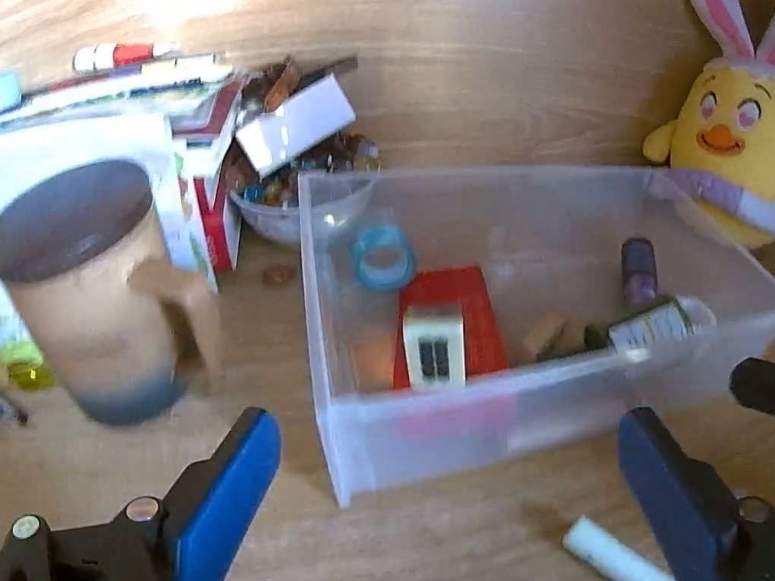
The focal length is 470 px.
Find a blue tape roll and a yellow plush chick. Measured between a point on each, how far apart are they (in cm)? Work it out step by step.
Blue tape roll: pixel (383, 258), depth ≈ 29.2 cm
Yellow plush chick: pixel (744, 153), depth ≈ 31.9 cm
Gap across the image ≈ 30.1 cm
Depth gap = 31.9 − 29.2 = 2.7 cm
Distance = √(gap across the image² + depth gap²) = √(30.1² + 2.7²) = 30.2 cm
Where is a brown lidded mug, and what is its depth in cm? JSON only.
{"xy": [94, 282], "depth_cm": 14.3}
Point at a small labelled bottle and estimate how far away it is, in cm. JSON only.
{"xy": [658, 320], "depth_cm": 22.6}
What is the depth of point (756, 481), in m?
0.207
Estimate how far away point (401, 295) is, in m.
0.287
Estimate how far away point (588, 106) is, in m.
0.401
